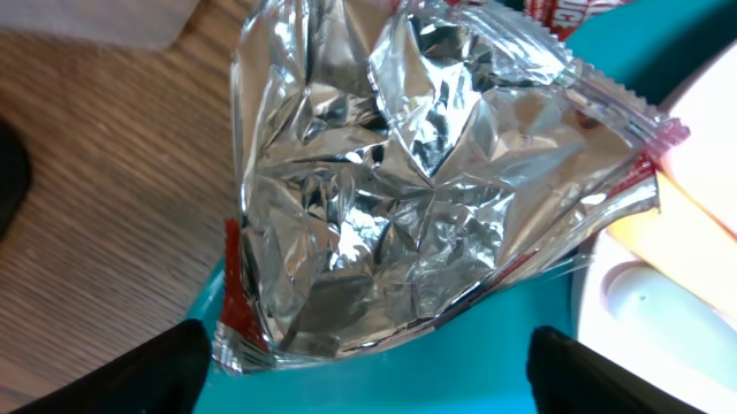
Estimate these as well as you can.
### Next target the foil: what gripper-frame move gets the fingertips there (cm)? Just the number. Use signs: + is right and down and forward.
[1.8, -4.7, 1.4]

